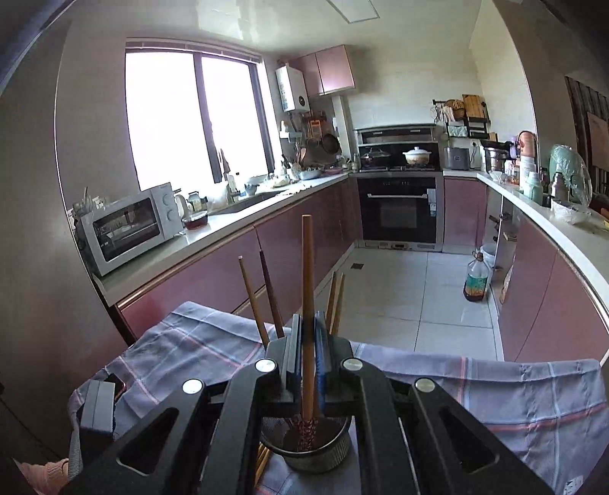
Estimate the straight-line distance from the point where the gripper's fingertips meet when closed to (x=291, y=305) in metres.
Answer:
1.368

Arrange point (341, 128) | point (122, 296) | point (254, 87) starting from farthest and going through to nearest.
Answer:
point (341, 128) > point (254, 87) > point (122, 296)

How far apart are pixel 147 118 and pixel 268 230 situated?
116.2 centimetres

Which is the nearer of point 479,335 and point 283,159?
point 479,335

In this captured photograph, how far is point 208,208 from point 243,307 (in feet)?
2.611

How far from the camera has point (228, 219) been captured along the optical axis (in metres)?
1.056

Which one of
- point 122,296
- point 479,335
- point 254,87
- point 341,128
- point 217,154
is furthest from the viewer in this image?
point 341,128

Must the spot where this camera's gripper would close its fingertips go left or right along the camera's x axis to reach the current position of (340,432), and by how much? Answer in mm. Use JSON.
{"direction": "right", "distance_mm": 27}

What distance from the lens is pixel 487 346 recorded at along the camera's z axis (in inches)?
39.14

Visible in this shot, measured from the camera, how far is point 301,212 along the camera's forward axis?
150.1 cm

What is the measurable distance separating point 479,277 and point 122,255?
1.990 m

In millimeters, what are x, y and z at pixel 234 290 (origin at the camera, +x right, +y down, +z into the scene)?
(-326, 120, 1028)

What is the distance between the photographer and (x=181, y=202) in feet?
3.659

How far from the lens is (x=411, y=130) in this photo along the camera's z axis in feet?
6.619

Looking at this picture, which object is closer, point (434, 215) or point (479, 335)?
point (479, 335)

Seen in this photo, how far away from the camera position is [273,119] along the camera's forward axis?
200.1cm

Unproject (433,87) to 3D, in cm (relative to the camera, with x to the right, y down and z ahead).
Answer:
(136.2, -188.6, 168.3)

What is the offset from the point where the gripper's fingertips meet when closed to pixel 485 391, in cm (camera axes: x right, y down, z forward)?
(24.4, 13.7, 8.2)

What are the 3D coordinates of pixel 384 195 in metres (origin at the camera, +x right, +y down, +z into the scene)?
(0.738, -0.643, 2.058)

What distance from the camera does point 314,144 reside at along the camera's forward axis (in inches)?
94.92

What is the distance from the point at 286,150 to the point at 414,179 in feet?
4.183

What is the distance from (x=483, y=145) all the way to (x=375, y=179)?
1090 millimetres

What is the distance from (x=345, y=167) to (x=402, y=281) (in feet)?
4.464

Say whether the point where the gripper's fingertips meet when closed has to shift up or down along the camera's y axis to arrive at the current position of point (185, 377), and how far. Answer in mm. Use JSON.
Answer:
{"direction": "down", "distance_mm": 165}

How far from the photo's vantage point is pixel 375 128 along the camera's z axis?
218.6cm

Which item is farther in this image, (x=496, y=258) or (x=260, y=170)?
(x=260, y=170)

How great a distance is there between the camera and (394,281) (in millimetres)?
1802
